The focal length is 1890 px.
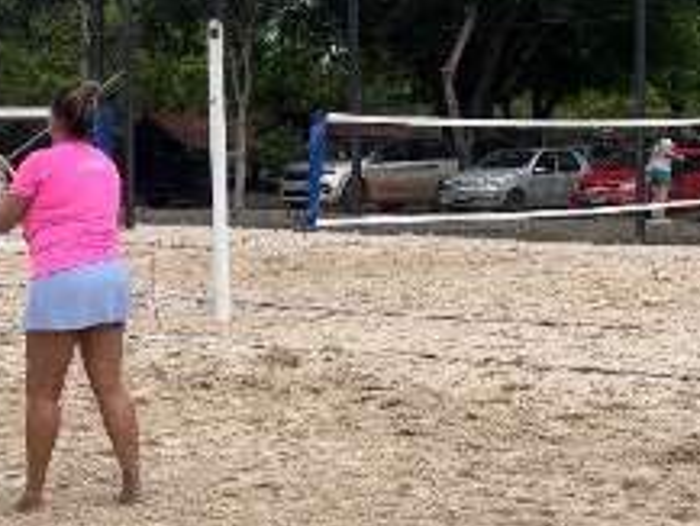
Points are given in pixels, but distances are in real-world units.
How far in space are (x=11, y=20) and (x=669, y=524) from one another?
31.3 metres

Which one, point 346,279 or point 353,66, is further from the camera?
point 353,66

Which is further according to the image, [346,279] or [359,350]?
[346,279]

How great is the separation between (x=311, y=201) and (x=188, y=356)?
2.99m

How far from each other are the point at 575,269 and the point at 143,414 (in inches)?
380

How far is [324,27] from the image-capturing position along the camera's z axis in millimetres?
36800

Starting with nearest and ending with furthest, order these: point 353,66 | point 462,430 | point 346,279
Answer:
point 462,430 → point 346,279 → point 353,66

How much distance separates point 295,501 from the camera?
693 cm

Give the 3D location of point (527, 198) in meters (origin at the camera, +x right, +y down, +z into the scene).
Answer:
(2.77, -1.01, 29.42)

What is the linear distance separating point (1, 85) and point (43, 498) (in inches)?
1375

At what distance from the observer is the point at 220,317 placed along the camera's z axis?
1290 cm

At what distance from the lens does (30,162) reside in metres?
6.64

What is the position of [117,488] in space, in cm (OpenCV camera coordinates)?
(-87, 85, 720)

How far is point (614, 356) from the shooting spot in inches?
432

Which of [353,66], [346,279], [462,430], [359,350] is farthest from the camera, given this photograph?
[353,66]

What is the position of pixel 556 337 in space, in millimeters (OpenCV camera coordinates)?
(1309, 469, 11981)

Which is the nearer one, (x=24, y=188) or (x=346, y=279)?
(x=24, y=188)

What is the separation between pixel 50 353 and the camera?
21.9ft

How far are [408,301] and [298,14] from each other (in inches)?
877

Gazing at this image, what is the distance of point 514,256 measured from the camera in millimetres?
20089

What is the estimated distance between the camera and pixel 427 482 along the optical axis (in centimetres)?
727

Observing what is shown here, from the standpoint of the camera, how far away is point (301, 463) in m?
7.71

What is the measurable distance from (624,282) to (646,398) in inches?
284
